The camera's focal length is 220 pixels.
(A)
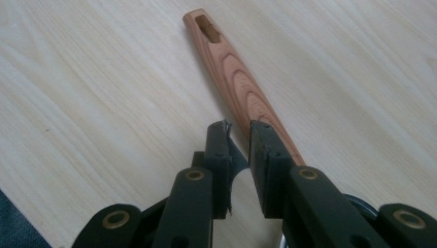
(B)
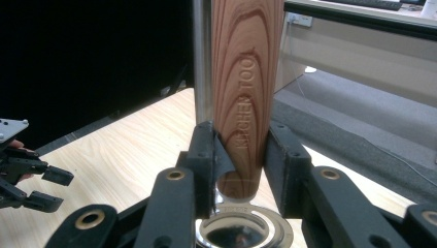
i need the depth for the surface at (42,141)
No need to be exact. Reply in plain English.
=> The depth is 117 centimetres.
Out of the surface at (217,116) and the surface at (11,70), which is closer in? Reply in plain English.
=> The surface at (217,116) is nearer the lens.
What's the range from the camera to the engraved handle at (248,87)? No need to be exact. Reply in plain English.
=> About 8 centimetres.
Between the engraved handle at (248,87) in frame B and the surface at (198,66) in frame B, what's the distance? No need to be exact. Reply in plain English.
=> 12 centimetres
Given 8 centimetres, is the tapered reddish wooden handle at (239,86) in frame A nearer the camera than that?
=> No.
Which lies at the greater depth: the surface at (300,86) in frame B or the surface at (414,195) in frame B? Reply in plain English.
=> The surface at (300,86) in frame B, it's more distant.
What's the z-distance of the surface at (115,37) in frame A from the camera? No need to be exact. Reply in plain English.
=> The surface at (115,37) in frame A sits about 14 centimetres away.
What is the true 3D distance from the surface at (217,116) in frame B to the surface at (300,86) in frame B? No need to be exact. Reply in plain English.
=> They're about 229 centimetres apart.
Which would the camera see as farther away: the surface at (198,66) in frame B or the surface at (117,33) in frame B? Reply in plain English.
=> The surface at (117,33) in frame B, it's more distant.
